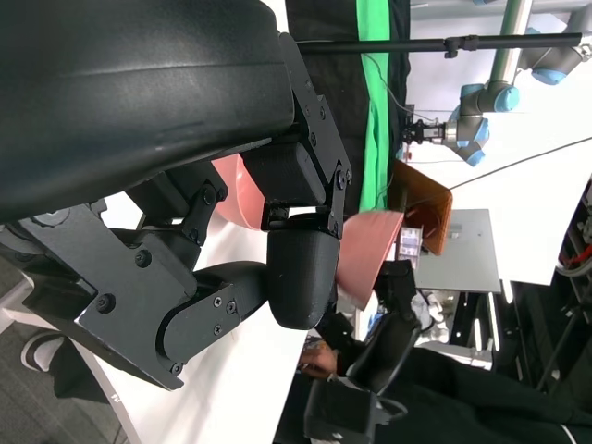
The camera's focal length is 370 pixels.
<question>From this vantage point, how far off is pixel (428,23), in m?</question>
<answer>1.55 metres</answer>
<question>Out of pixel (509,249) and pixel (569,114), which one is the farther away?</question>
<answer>pixel (509,249)</answer>
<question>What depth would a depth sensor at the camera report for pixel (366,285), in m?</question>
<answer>0.35 metres</answer>
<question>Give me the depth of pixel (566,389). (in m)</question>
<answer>3.58 metres</answer>
